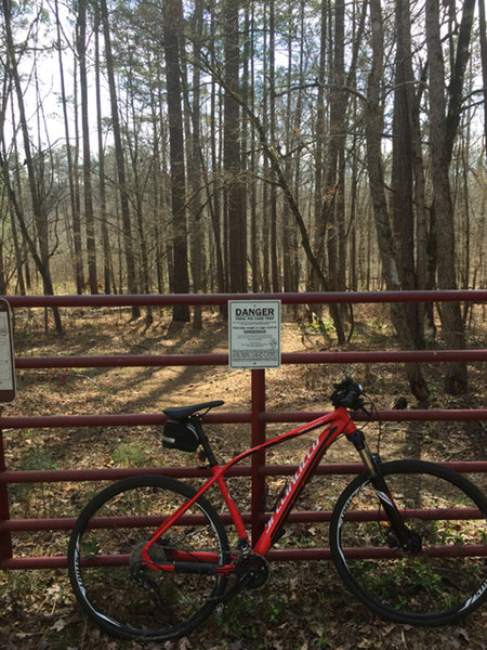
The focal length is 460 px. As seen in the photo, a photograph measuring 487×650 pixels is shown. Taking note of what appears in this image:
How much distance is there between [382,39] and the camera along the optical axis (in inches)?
309

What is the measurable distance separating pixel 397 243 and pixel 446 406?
13.5ft

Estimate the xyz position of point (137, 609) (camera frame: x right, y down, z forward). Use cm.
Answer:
(-59, 158, 257)

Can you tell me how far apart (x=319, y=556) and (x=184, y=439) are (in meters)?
1.14

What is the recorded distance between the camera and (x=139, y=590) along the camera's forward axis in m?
2.59

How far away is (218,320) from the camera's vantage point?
18312 millimetres

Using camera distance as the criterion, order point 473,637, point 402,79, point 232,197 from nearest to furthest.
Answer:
point 473,637, point 402,79, point 232,197

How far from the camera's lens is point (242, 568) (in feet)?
7.79

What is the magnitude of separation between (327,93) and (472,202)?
19408 mm

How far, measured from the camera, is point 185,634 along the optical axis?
2.38 metres

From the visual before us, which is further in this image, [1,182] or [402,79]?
[1,182]

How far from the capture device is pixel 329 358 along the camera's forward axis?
2.61 metres

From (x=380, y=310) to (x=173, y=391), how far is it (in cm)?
1096

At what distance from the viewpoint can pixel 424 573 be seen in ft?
9.16

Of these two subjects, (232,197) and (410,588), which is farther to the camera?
(232,197)

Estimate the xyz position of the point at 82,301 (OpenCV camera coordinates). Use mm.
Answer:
(-904, -131, 2596)

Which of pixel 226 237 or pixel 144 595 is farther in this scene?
pixel 226 237

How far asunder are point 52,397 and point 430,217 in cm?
1039

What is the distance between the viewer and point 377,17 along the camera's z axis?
767cm

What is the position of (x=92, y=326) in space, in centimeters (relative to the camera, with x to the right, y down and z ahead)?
(-582, 6, 1778)

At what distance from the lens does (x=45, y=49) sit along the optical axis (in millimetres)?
12164

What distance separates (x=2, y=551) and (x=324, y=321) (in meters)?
15.1

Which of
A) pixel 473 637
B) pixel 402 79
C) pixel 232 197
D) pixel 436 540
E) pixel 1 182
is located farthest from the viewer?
pixel 232 197
